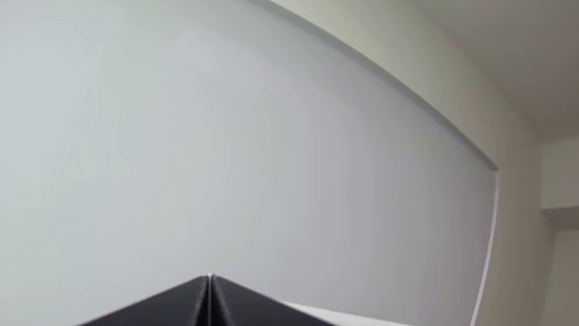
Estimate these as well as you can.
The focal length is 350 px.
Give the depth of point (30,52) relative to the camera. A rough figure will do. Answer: 0.52m
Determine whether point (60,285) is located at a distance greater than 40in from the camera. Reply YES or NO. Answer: NO
